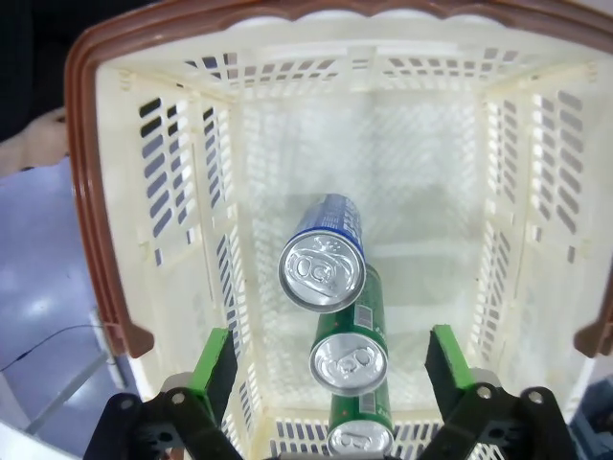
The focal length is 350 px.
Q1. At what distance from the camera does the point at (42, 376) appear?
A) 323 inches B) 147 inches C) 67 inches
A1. C) 67 inches

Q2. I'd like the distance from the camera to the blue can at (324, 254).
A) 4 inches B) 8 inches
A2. B) 8 inches

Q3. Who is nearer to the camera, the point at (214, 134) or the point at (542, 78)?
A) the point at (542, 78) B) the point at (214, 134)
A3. A) the point at (542, 78)

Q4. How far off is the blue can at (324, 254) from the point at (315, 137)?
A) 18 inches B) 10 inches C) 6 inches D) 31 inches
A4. C) 6 inches

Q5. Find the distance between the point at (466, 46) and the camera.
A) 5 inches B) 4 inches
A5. A) 5 inches

